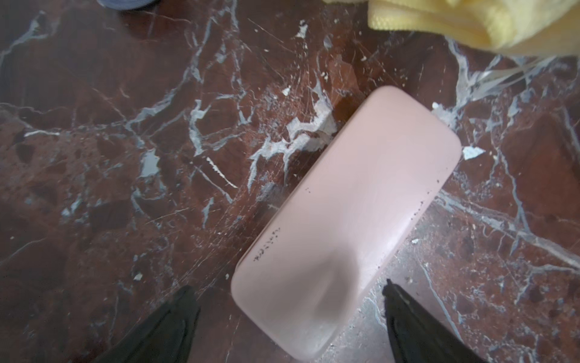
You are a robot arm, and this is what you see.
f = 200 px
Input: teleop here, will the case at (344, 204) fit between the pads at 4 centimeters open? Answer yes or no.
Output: no
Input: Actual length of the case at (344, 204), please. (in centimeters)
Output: That's around 16.0 centimeters.
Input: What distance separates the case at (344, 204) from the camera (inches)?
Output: I'd say 4.8 inches.
